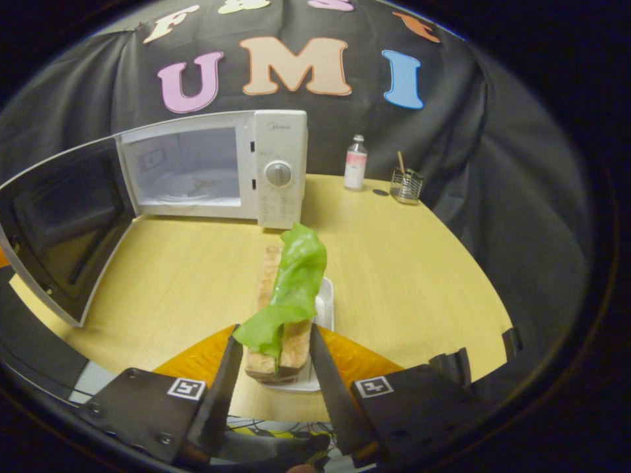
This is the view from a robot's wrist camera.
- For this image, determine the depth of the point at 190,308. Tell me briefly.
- Maybe 9.2 in.
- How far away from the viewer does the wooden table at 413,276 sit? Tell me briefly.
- That's 13.6 in.
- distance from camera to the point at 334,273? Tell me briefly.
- Maybe 13.2 in.
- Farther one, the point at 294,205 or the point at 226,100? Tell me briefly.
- The point at 226,100, I'd say.
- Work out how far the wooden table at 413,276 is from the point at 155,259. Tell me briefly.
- About 18.4 in, straight-line.
